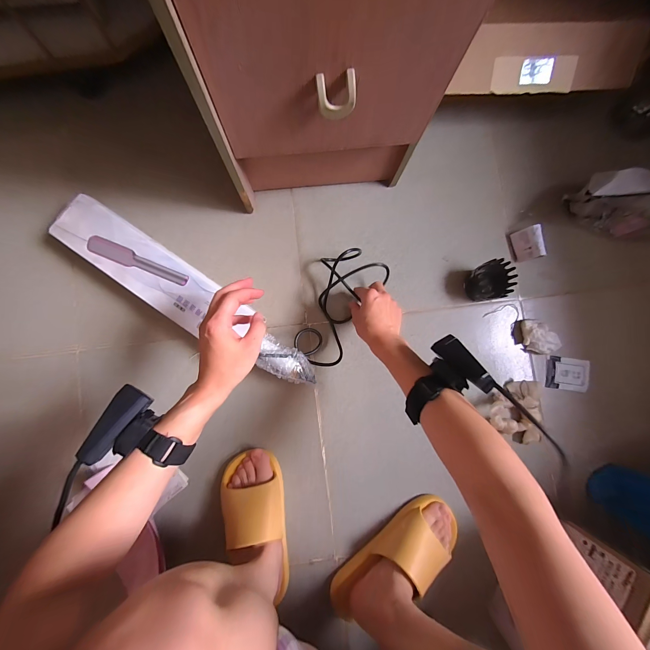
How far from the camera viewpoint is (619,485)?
0.471 metres

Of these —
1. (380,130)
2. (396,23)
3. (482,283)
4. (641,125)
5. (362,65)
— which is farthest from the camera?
(641,125)

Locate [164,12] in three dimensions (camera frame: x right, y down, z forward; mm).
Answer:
(-119, -231, 209)

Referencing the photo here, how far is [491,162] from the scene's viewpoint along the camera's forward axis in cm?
54.2

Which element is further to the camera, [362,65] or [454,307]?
[454,307]

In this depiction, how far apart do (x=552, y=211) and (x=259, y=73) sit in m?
0.564

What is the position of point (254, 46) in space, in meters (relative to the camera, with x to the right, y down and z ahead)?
(-0.062, -0.246, 0.249)

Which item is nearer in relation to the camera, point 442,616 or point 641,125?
point 442,616

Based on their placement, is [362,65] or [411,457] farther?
[411,457]

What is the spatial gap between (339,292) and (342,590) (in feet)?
1.633

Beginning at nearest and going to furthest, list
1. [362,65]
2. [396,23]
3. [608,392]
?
[396,23], [362,65], [608,392]

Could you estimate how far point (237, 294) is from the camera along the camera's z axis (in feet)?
1.065

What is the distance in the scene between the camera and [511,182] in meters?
0.539

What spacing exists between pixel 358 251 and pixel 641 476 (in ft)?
1.924

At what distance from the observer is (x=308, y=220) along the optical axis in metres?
0.529

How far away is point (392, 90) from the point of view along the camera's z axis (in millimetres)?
314

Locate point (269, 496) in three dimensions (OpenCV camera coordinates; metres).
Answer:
(-0.087, 0.271, 0.446)

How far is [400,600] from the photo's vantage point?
385 millimetres

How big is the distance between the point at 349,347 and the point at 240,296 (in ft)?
0.795

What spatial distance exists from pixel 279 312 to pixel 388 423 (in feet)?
0.918

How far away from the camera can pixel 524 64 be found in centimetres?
44.0

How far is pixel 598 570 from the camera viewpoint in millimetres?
372

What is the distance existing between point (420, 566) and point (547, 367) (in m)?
0.397
